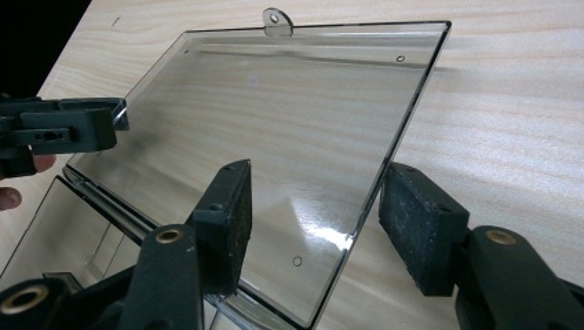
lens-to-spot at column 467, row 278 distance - 0.07 metres
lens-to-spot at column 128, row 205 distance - 0.21 metres
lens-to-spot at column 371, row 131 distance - 0.14 metres
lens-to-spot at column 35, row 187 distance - 0.29 metres
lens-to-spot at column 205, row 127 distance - 0.20 metres
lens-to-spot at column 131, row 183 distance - 0.22 metres
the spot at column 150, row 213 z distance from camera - 0.19 metres
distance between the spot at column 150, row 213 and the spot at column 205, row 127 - 0.07 metres
